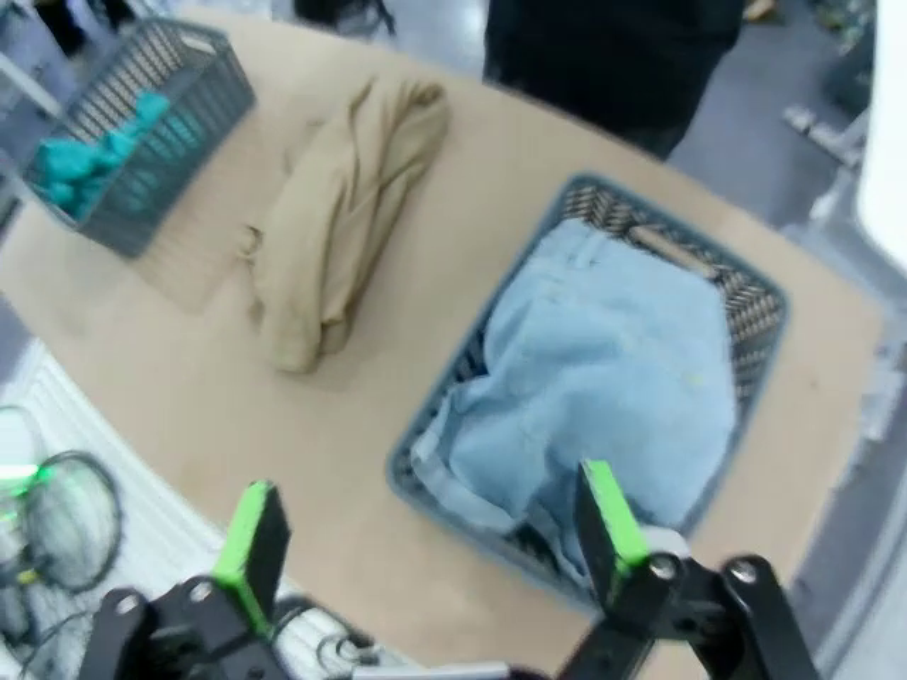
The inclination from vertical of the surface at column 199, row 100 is 5°.
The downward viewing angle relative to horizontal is 75°.
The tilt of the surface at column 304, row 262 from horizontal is 7°.
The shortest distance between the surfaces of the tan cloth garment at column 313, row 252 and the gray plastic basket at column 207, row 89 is 13 cm.
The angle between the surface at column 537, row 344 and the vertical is 68°.
